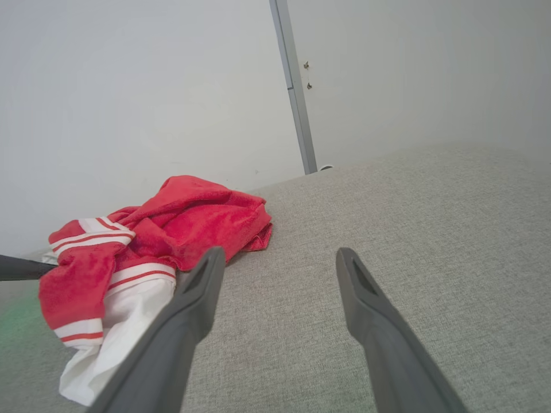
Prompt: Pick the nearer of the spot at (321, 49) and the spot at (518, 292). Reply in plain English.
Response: Going with the spot at (518, 292).

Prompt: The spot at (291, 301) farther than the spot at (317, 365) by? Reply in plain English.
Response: Close to 4.2 cm.

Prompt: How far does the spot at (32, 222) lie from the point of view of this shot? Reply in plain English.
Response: The spot at (32, 222) sits about 57.2 cm away.

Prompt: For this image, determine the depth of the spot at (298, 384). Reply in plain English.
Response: Roughly 16.2 cm.

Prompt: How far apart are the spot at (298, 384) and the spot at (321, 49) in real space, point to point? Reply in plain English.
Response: Around 56.4 cm, point to point.

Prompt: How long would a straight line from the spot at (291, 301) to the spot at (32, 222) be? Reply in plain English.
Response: Roughly 62.7 cm.

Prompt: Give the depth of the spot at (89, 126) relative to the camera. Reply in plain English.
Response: Estimated at 51.4 cm.

